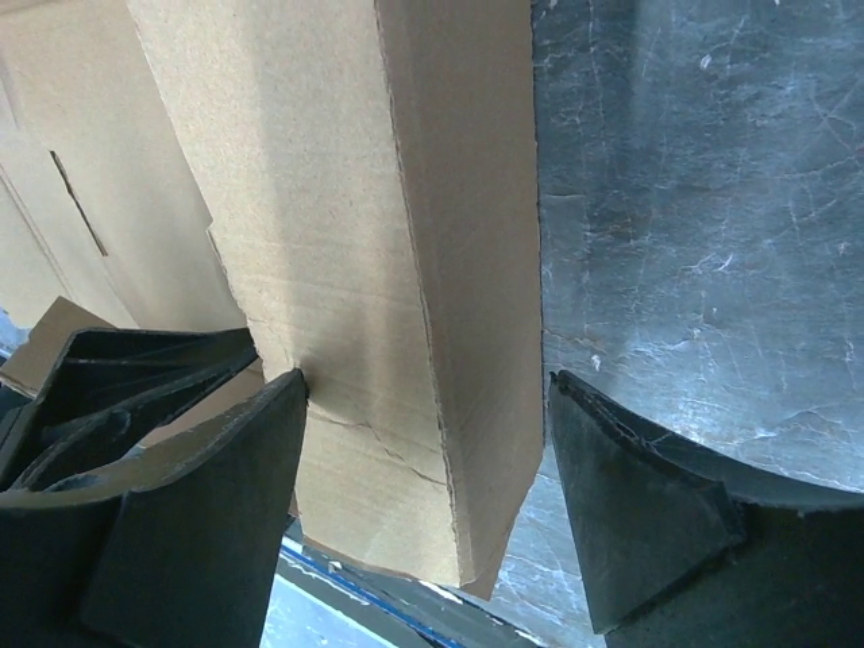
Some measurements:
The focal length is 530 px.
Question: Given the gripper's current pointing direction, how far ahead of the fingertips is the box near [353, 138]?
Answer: The box near [353, 138] is 0.008 m ahead.

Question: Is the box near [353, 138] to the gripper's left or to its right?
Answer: Left.

